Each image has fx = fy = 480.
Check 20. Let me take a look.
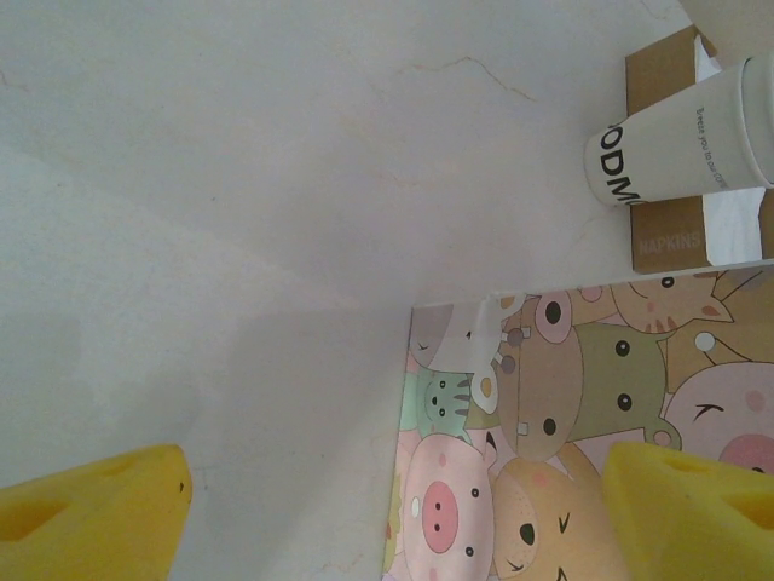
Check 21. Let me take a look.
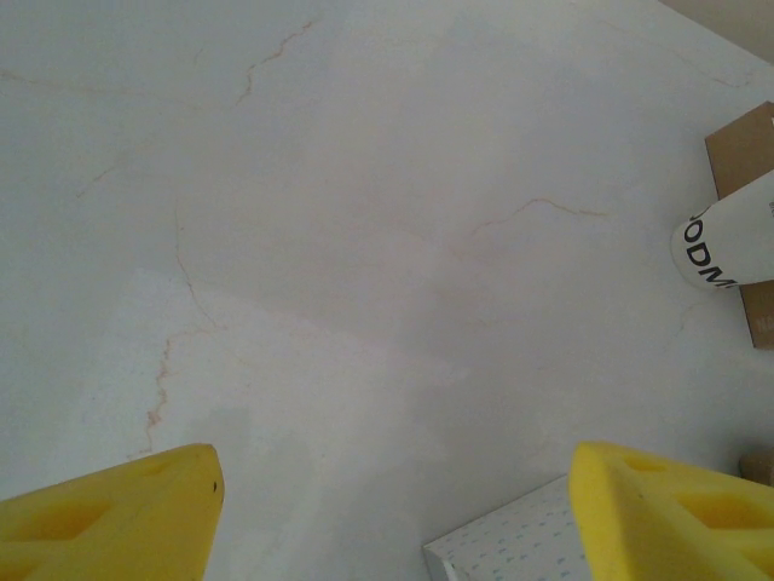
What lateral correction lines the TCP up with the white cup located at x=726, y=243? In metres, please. Should be 0.248 m to the right.
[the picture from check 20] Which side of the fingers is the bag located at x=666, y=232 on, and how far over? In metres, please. Around 0.226 m to the right.
